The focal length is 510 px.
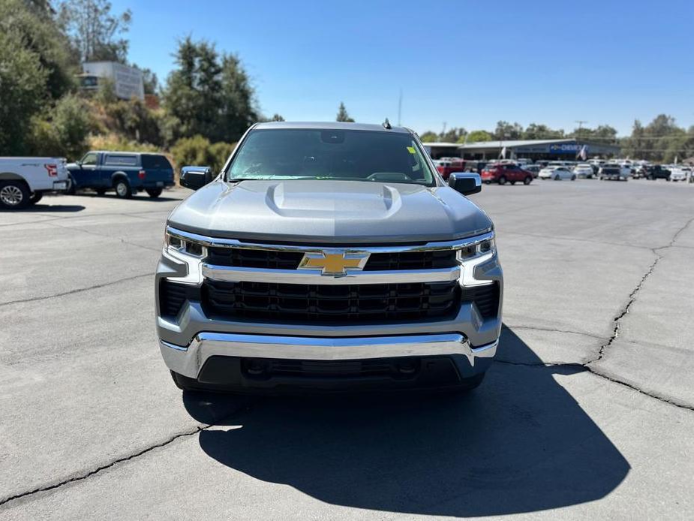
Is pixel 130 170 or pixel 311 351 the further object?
pixel 130 170

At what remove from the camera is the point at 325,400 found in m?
3.63

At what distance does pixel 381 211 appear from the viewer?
9.58 ft

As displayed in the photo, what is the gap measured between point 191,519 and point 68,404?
1.63m

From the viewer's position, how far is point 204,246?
278 centimetres

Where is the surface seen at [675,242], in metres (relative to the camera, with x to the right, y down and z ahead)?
(7.60, -0.41, 11.74)

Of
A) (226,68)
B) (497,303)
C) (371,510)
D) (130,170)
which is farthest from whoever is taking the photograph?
(226,68)

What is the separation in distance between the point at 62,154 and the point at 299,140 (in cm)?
2595

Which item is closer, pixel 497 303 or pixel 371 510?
pixel 371 510

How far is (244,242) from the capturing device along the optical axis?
2.70 m

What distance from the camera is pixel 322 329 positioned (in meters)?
2.68

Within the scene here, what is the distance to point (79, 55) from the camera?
79.9 meters

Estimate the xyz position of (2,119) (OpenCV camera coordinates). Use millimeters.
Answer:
(-14942, -6105, 21988)

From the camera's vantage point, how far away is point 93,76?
55571 mm

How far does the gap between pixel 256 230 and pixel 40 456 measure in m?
1.82

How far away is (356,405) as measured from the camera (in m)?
3.58

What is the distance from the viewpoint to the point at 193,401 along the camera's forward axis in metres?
3.59

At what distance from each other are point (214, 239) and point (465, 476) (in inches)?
74.6

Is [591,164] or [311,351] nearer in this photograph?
[311,351]

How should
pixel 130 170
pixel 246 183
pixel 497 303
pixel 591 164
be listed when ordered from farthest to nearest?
pixel 591 164, pixel 130 170, pixel 246 183, pixel 497 303

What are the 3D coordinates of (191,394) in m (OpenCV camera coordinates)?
(-1.13, 0.97, 3.68)

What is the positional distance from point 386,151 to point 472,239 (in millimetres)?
1870

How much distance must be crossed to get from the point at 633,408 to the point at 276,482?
2642 mm
